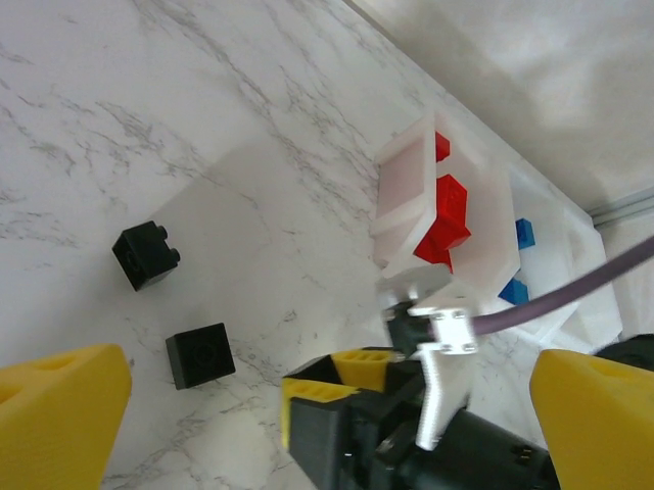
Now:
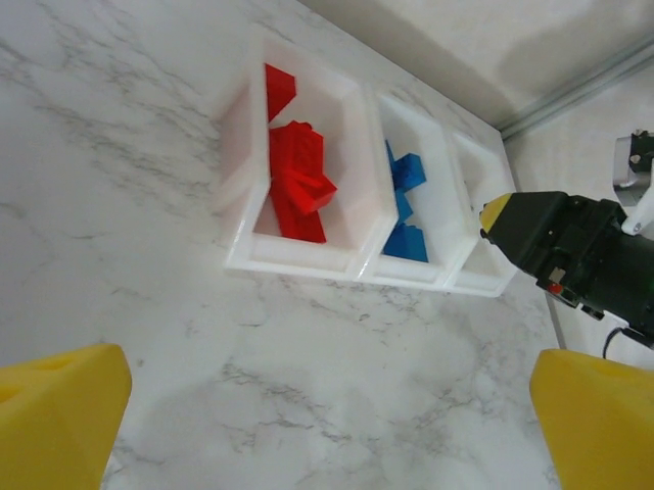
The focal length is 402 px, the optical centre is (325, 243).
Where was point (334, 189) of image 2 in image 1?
[469, 234]
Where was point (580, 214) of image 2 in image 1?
moved
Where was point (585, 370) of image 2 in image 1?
on the gripper
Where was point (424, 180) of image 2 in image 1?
[533, 243]
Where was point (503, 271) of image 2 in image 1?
[594, 341]
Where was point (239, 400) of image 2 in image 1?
hidden
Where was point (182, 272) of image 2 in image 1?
[347, 275]
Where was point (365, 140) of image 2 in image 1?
[497, 199]
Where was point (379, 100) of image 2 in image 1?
[509, 170]
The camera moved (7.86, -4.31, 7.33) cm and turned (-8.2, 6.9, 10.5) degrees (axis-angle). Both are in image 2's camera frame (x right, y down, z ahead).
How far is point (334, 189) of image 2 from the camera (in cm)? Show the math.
Match in image 1: (469, 234)
Lens distortion: small
With the camera's turn undone = (469, 234) rotated by (8.2, -6.9, -10.5) degrees = (409, 156)
Disparity in x = 409 - 334 = 75 px
Pixels from centre = 409 - 325 = 84 px
Depth = (focal length * move right - pixels from centre * move ahead) / disparity = (402 * 7.86 - 84 * 7.33) / 75 = (3159.72 - 615.72) / 75 = 2544 / 75 = 33.9 cm
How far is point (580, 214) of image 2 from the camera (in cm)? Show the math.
Match in image 1: it moved, so can't triangulate
Estimated depth: about 26.2 cm
